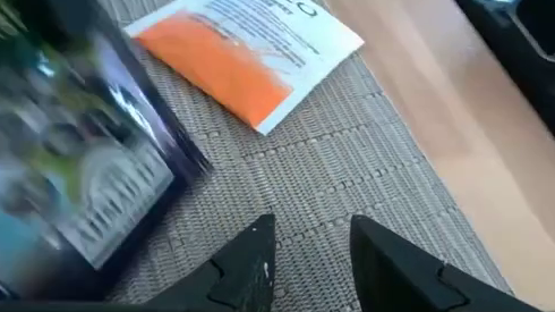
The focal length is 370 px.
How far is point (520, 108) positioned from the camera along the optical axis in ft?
0.567

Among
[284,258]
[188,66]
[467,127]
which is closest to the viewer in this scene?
[284,258]

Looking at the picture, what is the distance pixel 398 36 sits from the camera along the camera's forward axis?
170mm

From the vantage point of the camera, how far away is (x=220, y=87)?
4.72 inches

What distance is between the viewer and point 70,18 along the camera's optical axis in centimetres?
8.0

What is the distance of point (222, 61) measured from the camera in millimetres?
125

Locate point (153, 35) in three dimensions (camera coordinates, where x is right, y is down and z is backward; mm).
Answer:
(-42, -40, -124)

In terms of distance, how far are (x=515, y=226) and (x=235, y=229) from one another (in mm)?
105

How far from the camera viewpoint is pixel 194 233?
95 mm

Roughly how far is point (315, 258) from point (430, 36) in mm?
131

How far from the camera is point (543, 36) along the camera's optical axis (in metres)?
0.181

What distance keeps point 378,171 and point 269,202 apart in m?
0.043

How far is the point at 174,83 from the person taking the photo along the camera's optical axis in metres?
0.120

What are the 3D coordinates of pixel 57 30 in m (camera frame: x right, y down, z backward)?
(-0.048, -0.027, -0.079)

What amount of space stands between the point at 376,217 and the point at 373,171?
1.7 cm

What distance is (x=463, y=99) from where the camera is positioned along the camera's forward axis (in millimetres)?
162

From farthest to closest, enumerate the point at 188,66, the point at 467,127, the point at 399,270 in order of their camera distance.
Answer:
1. the point at 467,127
2. the point at 188,66
3. the point at 399,270

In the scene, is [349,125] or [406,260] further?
[349,125]

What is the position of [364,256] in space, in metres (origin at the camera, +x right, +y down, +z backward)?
(0.021, 0.025, -0.089)

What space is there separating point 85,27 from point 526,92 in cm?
19.3

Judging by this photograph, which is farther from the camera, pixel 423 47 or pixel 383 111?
pixel 423 47

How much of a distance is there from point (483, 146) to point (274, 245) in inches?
4.18

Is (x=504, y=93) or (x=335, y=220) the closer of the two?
(x=335, y=220)
